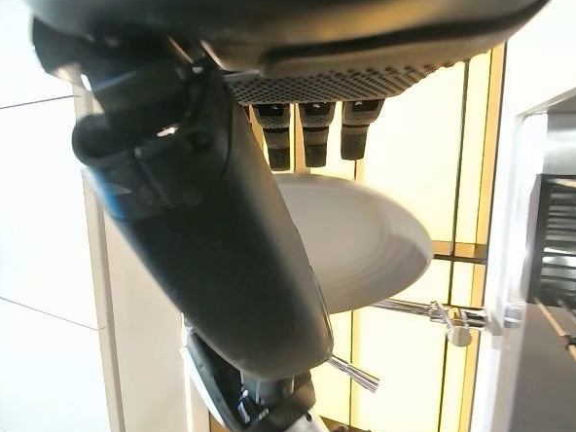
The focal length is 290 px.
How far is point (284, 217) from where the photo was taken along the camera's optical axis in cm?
7.3

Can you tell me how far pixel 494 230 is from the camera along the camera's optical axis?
1.892 ft

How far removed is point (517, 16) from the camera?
0.047 metres

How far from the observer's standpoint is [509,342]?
528 millimetres

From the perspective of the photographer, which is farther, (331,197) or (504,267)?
(504,267)

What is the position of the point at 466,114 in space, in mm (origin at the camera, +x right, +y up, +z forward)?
(397, 226, 655)

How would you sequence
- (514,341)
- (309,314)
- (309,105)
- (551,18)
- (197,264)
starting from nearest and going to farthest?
(197,264) → (309,314) → (309,105) → (551,18) → (514,341)

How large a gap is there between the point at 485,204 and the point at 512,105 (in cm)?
21.9

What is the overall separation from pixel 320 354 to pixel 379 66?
0.091 meters

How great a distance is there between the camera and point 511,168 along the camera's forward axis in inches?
20.47

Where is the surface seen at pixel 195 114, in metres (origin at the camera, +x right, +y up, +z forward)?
(-0.016, 0.018, 0.053)

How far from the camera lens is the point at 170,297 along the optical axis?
68 millimetres

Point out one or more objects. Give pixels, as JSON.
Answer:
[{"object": "plate", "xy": [370, 240]}]

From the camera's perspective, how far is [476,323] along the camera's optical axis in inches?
23.77

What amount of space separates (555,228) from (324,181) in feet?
1.695

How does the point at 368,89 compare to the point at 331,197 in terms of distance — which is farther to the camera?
the point at 331,197

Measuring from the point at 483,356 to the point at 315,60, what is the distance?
0.711 m

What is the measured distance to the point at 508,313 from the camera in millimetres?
528
